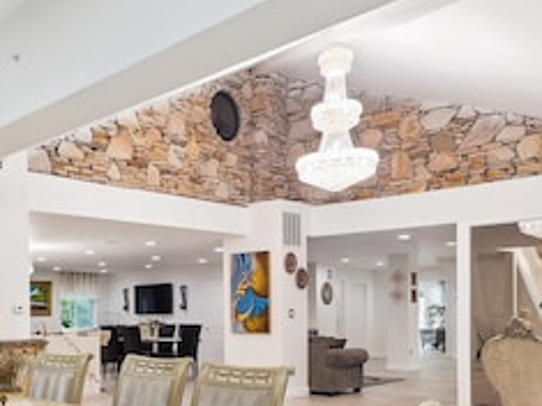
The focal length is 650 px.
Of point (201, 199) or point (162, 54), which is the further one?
point (201, 199)

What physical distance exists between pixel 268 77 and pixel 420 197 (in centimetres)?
273

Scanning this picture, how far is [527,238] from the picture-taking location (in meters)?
8.25

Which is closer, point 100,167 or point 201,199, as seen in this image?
point 100,167

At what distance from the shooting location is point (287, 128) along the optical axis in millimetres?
10060

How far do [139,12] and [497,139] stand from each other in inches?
250

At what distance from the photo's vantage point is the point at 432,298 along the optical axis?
16059 millimetres

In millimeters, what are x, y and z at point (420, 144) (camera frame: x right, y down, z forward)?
(1724, -652, 8991)

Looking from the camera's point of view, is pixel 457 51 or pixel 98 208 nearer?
pixel 457 51

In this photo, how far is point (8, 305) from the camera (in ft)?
18.5

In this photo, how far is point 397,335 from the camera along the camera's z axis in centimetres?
1353

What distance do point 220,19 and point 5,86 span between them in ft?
5.87

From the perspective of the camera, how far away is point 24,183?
238 inches

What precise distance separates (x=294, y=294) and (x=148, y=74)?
6.37 meters

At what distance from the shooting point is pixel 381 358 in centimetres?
1436

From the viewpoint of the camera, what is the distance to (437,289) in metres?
16.0

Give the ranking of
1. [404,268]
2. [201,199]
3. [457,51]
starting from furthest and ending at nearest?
[404,268] > [201,199] > [457,51]

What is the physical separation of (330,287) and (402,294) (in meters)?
1.31

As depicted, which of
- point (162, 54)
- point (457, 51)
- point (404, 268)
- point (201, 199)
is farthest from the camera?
point (404, 268)

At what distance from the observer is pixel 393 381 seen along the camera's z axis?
438 inches

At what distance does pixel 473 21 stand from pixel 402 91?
3645mm

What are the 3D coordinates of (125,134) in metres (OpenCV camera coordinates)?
(-1.73, -0.79, 7.63)

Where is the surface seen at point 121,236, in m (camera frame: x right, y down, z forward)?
(-2.04, 0.45, 8.63)
